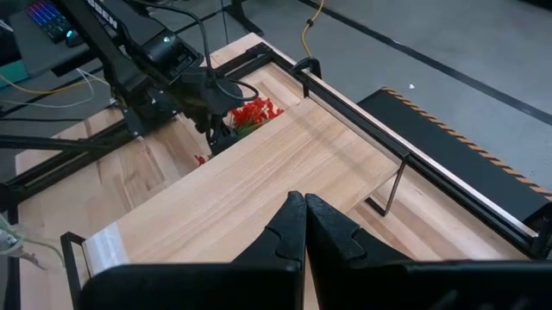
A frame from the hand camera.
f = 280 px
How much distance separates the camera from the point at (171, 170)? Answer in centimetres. 62.4 cm
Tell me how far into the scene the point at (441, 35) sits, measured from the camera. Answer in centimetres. 219.7 cm
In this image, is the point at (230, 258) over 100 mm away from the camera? yes
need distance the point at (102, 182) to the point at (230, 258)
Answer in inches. 18.4 in
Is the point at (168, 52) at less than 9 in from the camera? no
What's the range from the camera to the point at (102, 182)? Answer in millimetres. 637 mm
